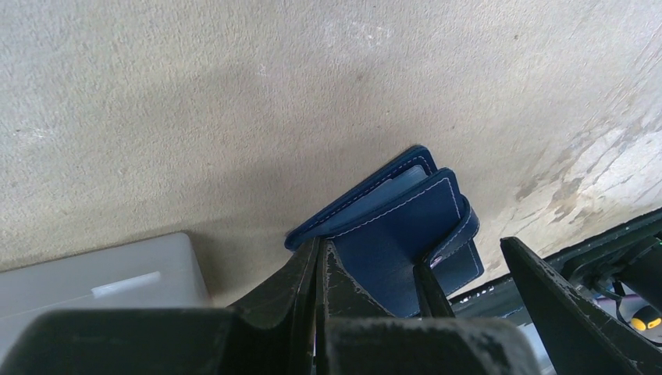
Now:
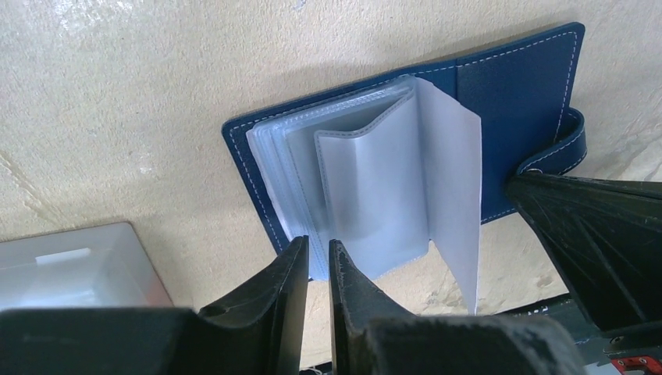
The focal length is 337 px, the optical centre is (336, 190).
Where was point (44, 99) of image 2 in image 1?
out of view
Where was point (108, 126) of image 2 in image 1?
out of view
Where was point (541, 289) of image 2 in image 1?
[490, 272]
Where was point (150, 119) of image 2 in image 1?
[42, 139]
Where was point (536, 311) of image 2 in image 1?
[484, 291]
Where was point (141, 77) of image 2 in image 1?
[18, 80]
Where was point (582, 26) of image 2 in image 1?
moved
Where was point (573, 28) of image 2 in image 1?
moved
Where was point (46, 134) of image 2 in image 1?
out of view
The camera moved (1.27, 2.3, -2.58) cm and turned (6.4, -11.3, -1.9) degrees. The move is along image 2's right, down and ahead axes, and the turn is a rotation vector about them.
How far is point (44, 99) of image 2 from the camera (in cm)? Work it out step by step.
In image 1: out of view, so can't triangulate
Depth ≈ 12.3 cm
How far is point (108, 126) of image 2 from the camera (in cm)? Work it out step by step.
In image 1: out of view, so can't triangulate
Depth ≈ 13.2 cm
